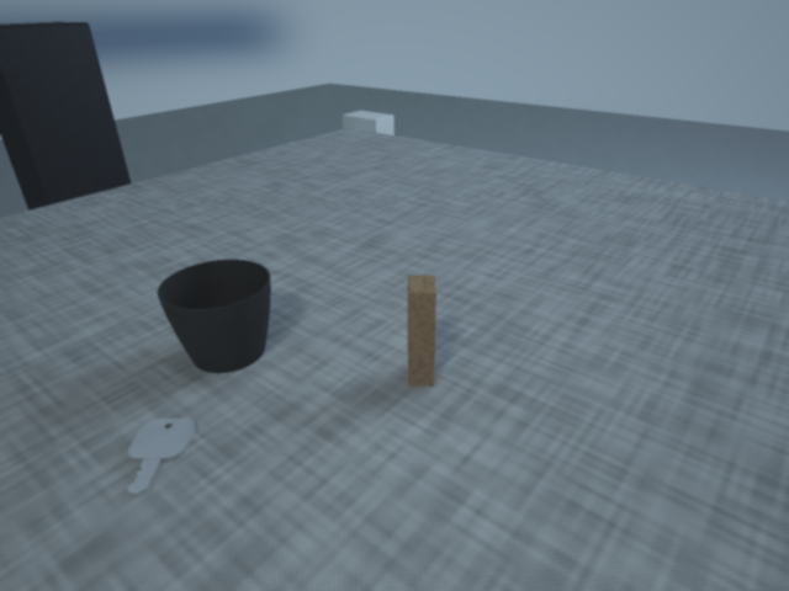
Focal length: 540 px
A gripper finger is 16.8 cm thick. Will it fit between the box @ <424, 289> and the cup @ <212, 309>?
No
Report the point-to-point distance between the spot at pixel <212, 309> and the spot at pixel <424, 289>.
Approx. 11.2 cm
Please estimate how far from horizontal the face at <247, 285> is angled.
Approx. 80°
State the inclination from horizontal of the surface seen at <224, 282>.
Approx. 81°
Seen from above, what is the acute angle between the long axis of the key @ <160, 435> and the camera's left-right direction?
Approx. 90°
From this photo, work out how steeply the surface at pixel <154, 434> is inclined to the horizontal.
Approx. 0°
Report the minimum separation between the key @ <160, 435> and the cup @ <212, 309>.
Approx. 4.0 cm
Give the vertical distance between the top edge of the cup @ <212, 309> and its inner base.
Approx. 4.3 cm
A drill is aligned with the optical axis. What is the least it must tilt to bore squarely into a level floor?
Approx. 61°
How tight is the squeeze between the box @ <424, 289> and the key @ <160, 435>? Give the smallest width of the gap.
Approx. 11.3 cm
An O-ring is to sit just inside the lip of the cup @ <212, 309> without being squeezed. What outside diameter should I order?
Approx. 6.1 cm
